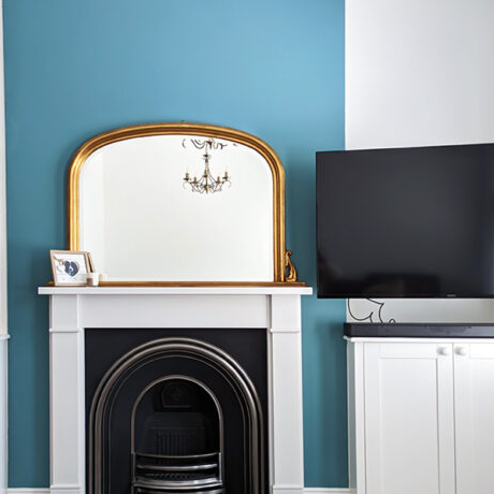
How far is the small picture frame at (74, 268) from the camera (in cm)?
265.0
